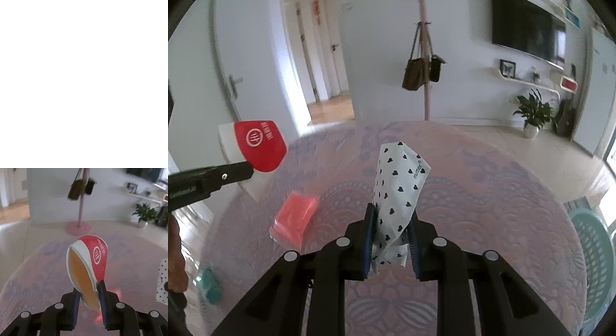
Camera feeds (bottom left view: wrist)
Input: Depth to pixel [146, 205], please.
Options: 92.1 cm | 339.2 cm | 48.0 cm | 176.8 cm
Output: 176.8 cm
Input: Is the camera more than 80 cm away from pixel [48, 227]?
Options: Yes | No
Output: Yes
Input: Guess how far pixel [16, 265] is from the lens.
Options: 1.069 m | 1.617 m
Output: 1.069 m
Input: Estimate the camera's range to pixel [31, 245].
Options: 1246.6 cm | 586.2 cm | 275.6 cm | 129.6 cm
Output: 129.6 cm
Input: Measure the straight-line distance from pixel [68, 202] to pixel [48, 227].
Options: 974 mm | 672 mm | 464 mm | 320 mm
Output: 464 mm
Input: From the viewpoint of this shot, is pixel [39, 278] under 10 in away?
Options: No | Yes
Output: Yes
